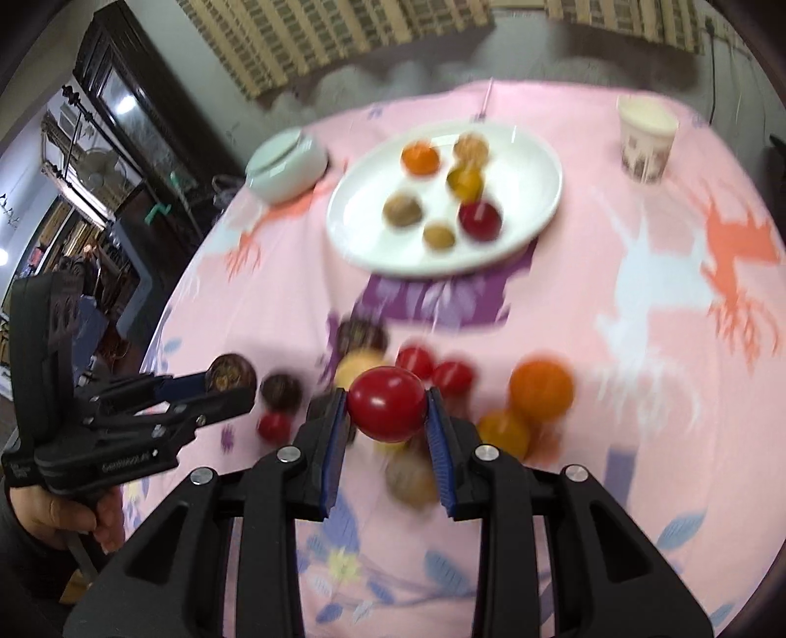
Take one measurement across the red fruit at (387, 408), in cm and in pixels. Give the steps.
Actual size ~ 3.3 cm
Edge pixels: (387, 365), (387, 443)
Size in the image = 443 - 365 = 78 px
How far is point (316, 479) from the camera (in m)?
0.07
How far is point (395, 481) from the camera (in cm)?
17.1
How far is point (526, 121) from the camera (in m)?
0.32
